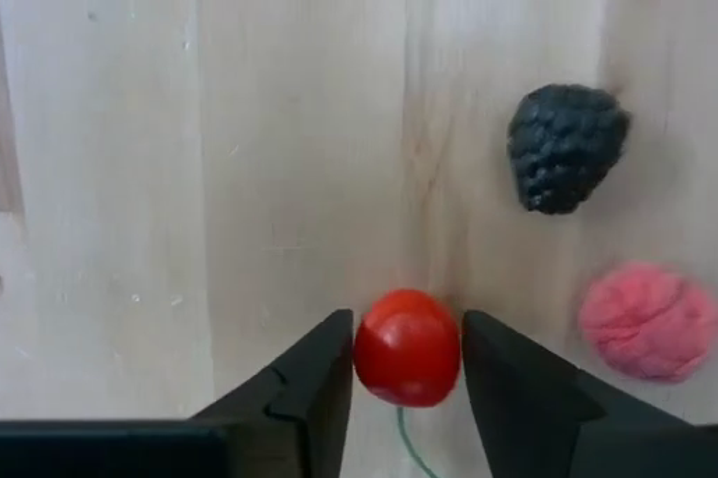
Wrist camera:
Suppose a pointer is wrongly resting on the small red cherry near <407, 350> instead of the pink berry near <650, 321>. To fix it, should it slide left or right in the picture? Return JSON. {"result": "right"}
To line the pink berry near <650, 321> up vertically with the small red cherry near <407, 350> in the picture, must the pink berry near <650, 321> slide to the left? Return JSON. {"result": "yes"}
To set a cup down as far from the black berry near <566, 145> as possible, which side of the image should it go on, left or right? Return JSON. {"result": "left"}
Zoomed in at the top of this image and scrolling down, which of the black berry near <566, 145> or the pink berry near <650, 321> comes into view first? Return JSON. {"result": "the black berry"}
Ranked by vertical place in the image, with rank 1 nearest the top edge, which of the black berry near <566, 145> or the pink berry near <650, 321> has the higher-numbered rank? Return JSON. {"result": "the pink berry"}
